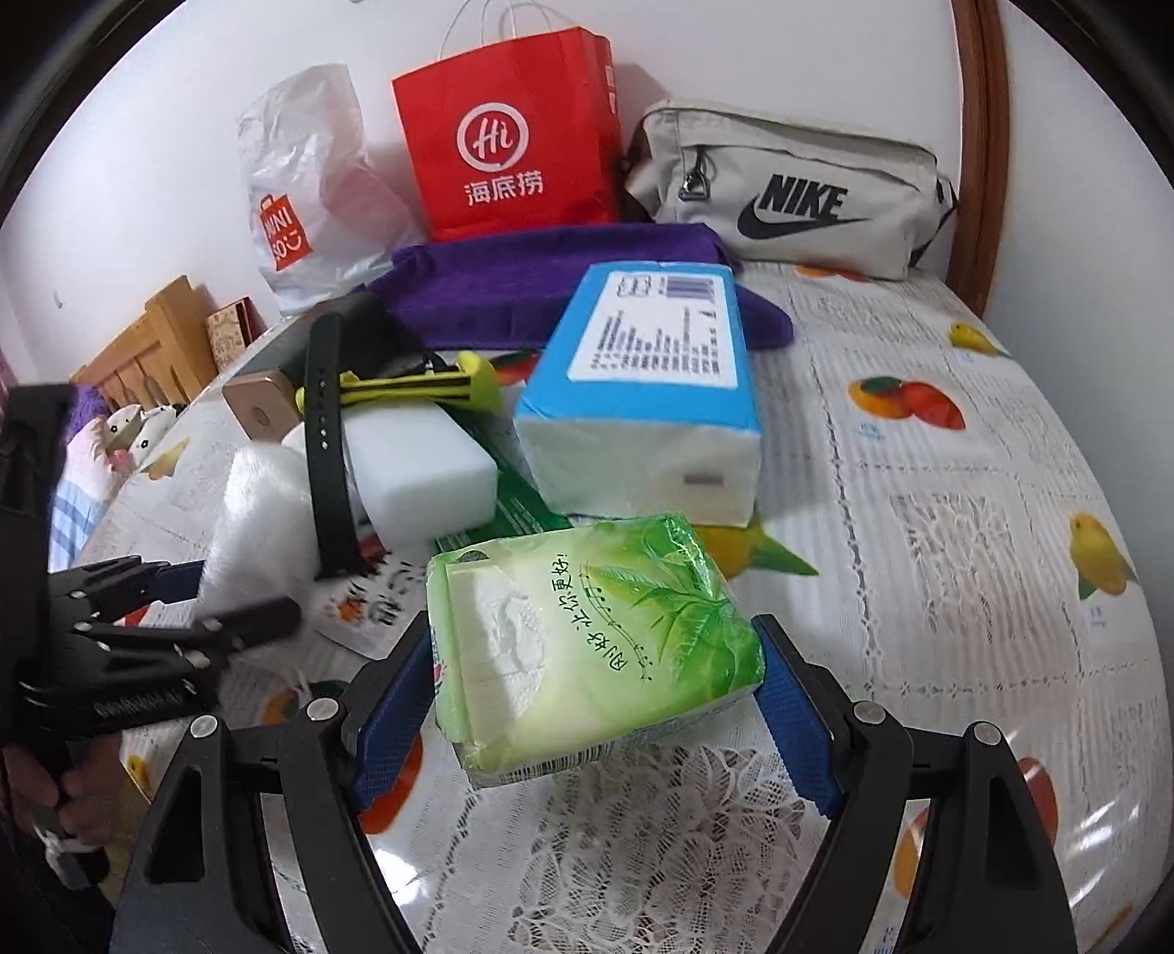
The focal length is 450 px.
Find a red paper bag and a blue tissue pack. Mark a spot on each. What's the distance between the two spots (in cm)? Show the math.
Red paper bag: pixel (511, 130), depth ~ 35.5 cm
Blue tissue pack: pixel (633, 419), depth ~ 15.0 cm
Gap in the image plane ~ 37.8 cm
Depth gap = 35.5 - 15.0 = 20.5 cm
Distance = sqrt(gap in the image plane**2 + depth gap**2) = sqrt(37.8**2 + 20.5**2) = 43.0 cm
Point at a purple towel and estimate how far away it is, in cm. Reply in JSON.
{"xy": [515, 303], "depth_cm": 28.6}
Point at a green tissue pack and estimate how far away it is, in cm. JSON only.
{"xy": [577, 643], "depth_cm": 9.5}
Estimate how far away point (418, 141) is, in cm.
37.2
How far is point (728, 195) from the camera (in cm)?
36.1
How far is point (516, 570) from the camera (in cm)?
10.6
